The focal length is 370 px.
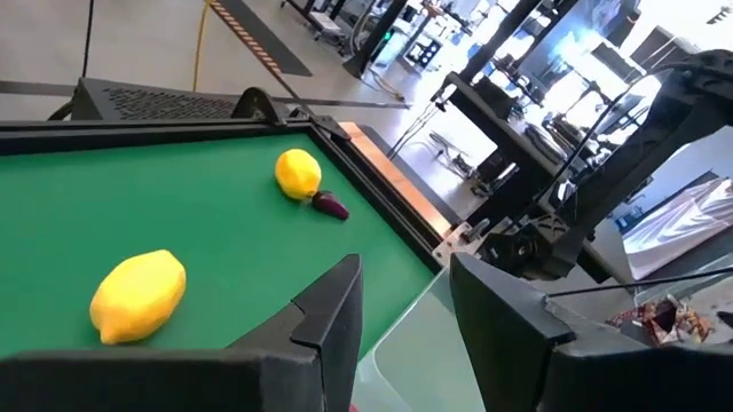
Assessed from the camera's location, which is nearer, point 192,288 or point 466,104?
point 192,288

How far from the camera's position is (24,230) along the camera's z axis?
0.867 feet

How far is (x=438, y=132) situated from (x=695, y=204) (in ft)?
9.113

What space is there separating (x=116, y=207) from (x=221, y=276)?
107mm

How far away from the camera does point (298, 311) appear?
69 millimetres

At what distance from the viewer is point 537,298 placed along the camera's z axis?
0.244ft

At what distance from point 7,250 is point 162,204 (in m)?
0.117

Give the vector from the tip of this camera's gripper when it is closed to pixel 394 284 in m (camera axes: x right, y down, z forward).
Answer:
(0.022, 0.077, 0.372)

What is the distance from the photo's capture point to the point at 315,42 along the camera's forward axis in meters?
4.111

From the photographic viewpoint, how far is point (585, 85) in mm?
3074

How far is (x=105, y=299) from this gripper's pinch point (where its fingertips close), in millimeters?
216

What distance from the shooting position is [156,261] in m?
0.259

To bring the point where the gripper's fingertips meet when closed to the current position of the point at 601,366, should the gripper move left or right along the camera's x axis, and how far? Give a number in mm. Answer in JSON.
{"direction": "right", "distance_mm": 19}

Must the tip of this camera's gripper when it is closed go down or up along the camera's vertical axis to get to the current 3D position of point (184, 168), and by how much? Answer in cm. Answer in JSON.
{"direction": "up", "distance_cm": 6.4}

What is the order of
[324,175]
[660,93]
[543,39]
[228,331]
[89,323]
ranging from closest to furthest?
[89,323], [228,331], [660,93], [324,175], [543,39]

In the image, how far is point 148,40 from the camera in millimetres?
2127

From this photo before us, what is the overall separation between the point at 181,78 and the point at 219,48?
2.285 ft

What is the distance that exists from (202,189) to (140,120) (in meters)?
0.094

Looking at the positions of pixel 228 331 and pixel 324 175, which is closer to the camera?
pixel 228 331

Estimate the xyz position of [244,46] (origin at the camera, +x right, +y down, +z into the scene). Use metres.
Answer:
(-0.983, -1.289, 2.901)

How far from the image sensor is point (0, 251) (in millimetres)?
247

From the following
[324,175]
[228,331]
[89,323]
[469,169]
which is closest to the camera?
[89,323]

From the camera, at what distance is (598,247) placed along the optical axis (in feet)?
3.851

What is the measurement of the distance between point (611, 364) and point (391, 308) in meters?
0.414

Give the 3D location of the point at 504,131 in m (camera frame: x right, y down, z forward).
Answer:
(0.397, -0.233, 1.089)

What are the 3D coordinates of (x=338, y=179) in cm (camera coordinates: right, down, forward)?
(-4.9, -4.9, 58.3)

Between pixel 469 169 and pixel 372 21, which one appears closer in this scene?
pixel 469 169
